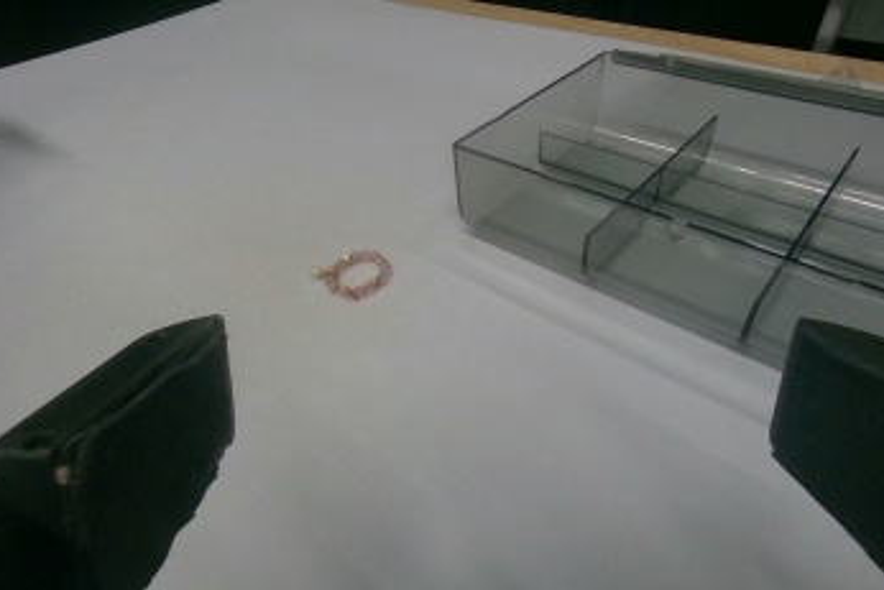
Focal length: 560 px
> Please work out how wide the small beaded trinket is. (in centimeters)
2.7
